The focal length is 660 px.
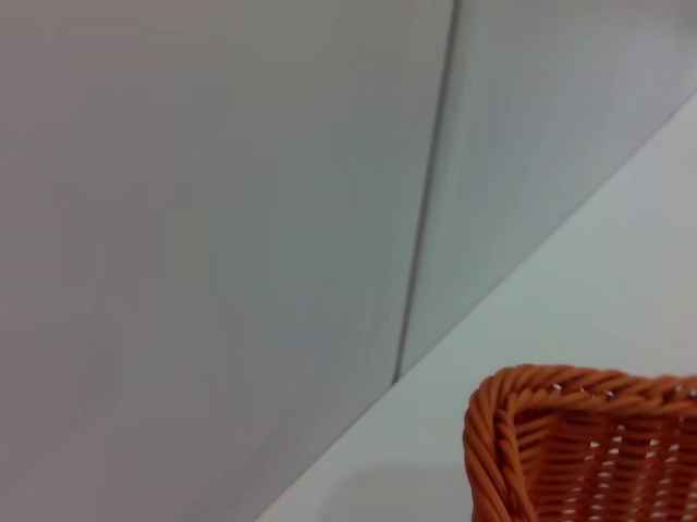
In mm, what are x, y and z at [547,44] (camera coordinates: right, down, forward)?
(92, -99, 300)

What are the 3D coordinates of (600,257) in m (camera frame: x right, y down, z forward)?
(0.170, -0.004, 0.439)

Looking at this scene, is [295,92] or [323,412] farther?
[323,412]

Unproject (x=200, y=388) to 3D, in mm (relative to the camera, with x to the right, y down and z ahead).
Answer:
(-46, 41, 219)

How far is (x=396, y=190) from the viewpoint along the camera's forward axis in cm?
25.7

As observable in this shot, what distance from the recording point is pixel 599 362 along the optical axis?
37.2cm

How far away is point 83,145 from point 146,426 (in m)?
0.10

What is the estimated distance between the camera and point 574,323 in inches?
15.49

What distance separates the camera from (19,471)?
17.4cm

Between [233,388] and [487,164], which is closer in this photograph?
[233,388]

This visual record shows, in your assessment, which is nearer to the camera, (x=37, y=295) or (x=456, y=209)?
(x=37, y=295)

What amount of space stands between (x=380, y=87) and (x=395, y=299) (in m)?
0.12

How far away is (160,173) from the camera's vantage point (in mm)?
162

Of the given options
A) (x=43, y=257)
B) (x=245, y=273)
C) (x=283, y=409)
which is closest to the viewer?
(x=43, y=257)

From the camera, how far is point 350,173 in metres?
0.23

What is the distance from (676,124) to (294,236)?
47.3cm

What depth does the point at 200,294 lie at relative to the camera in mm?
196

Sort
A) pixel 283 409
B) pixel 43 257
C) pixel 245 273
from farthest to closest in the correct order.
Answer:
pixel 283 409
pixel 245 273
pixel 43 257

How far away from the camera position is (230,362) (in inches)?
8.85

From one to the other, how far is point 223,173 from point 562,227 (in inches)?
13.26

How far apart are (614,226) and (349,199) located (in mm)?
296

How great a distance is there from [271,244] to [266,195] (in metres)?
0.02

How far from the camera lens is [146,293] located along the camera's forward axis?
0.18 meters
